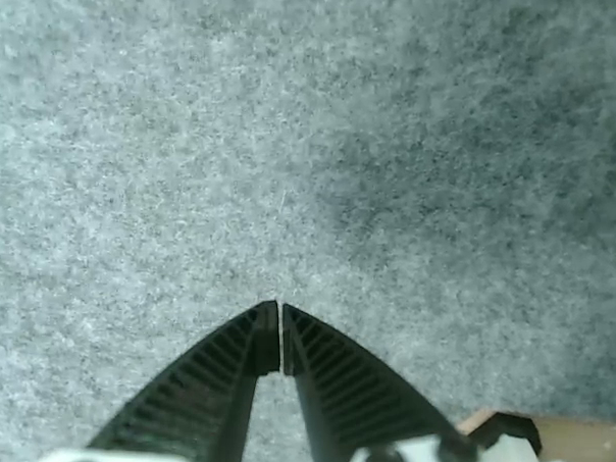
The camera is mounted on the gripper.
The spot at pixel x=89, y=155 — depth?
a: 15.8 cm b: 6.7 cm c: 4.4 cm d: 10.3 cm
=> a
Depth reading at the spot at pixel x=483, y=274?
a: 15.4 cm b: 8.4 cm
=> a
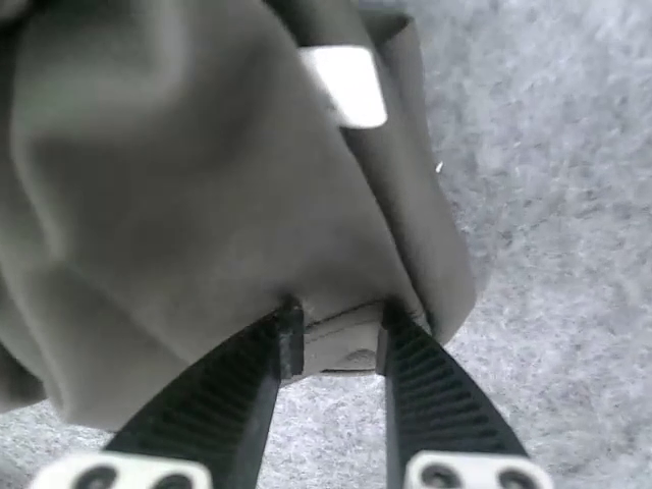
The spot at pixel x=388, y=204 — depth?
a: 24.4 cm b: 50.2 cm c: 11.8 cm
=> c
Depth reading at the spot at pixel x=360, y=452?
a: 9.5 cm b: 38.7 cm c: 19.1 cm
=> c
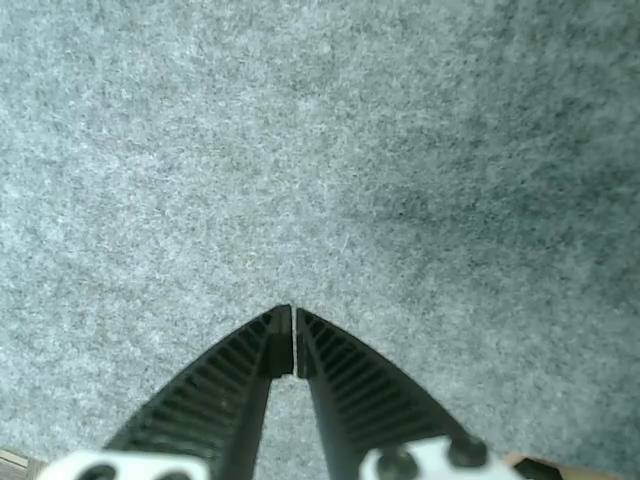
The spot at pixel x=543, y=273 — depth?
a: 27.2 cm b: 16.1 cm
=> b
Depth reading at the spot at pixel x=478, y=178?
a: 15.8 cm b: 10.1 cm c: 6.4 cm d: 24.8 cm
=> a
